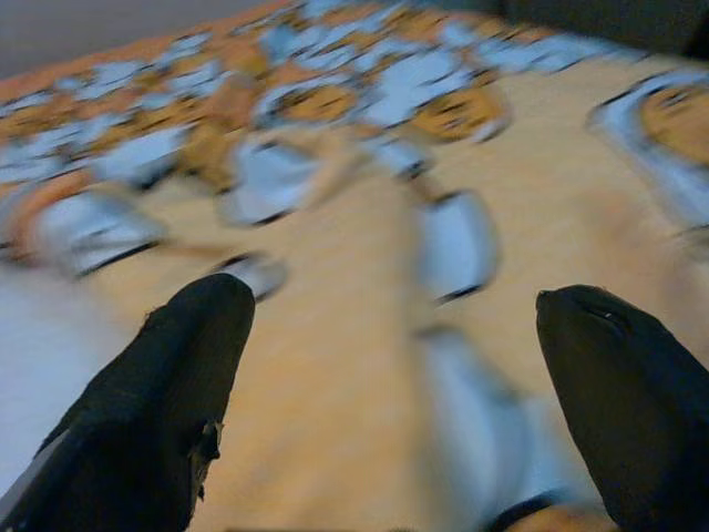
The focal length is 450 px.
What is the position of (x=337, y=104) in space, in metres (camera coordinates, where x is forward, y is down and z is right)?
(0.595, -0.213, -0.029)

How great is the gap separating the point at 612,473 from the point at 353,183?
0.321 meters

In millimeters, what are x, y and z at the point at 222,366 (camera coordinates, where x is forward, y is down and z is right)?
(84, 19, -26)

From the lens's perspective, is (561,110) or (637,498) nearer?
(637,498)

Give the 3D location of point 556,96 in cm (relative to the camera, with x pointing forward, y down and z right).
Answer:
(48.5, -18.3, 21.2)

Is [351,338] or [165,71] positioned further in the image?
[165,71]

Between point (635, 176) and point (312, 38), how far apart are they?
69.8 cm

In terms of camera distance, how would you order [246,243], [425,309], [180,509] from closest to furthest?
[180,509], [425,309], [246,243]

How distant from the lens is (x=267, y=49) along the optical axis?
0.809m

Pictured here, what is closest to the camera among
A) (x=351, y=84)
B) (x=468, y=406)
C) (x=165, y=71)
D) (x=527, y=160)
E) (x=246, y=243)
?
(x=468, y=406)

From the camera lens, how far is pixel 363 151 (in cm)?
47.4

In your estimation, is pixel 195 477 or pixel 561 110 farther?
pixel 561 110

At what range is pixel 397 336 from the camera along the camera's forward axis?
248 millimetres

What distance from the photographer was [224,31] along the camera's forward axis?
41.49 inches

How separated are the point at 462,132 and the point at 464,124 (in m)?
0.017

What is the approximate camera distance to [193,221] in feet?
1.193

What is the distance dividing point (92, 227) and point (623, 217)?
402 mm

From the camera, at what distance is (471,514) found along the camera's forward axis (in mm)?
199

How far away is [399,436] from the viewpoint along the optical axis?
0.684ft

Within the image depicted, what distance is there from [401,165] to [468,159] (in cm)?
6.3

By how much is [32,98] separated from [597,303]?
1119 mm

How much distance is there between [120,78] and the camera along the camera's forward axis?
896 mm

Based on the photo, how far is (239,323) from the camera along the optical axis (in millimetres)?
97
